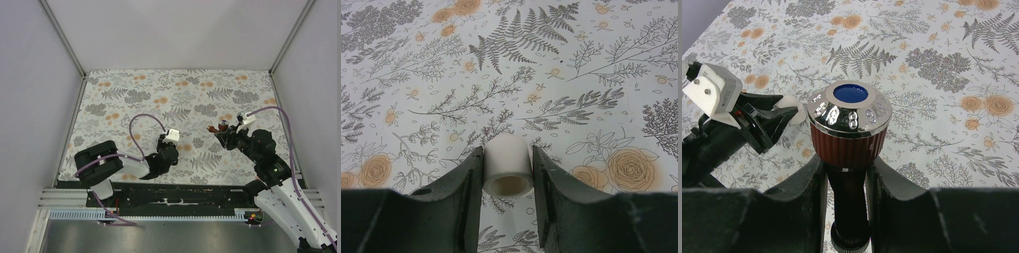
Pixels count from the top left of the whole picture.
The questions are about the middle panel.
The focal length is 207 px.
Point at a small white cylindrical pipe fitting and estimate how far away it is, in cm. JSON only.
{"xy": [507, 164], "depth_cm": 12.9}
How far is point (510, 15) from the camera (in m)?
0.286
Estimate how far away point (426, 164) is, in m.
0.219
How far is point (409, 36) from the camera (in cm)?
31.0
